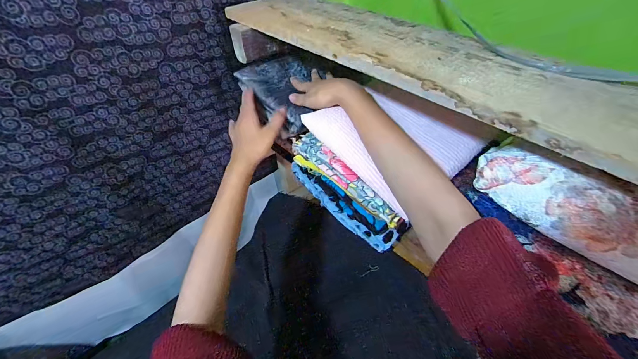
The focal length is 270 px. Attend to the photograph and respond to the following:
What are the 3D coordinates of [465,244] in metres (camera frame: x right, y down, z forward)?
(0.140, 0.062, 0.259)

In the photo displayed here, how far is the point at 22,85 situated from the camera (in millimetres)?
369

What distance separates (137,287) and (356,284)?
24.78 inches

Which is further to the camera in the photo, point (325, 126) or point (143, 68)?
point (143, 68)

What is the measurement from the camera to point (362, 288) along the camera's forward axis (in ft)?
1.864

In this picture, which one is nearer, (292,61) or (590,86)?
(590,86)

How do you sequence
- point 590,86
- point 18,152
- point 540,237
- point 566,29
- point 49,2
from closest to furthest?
1. point 590,86
2. point 540,237
3. point 49,2
4. point 18,152
5. point 566,29

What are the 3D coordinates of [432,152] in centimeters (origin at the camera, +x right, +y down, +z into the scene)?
(15.5, -3.7, 37.0)

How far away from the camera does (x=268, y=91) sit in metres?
0.472

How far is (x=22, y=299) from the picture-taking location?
0.505 metres

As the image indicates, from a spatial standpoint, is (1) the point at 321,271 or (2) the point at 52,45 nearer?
(2) the point at 52,45

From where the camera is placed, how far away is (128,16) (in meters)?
0.416

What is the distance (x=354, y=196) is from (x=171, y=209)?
474 mm

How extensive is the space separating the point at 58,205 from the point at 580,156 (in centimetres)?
71.0

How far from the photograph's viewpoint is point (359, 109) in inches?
14.06

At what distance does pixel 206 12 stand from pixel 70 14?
0.631ft

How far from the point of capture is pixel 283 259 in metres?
0.603

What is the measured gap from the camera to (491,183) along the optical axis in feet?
0.954

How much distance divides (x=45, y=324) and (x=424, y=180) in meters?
0.855

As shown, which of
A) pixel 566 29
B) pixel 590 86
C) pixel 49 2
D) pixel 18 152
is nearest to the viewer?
pixel 590 86

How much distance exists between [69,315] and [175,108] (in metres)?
0.568

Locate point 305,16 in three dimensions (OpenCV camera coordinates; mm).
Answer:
(-21, -251, 418)

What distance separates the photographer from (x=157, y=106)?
0.509m
